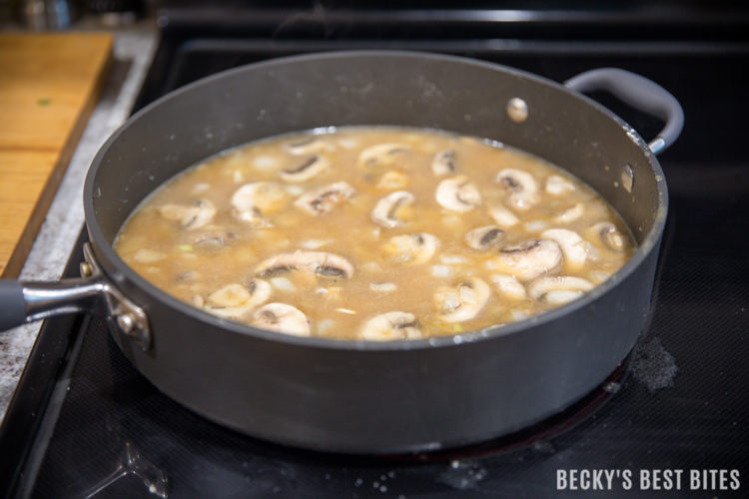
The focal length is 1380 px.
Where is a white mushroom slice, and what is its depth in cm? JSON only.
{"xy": [307, 264], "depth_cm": 74.7}
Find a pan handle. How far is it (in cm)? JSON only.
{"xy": [636, 99], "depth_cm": 80.1}
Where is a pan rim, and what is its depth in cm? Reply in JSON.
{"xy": [378, 345], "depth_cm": 59.5}
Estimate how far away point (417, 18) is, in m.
0.990
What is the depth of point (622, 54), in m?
0.981
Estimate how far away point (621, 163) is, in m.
0.775
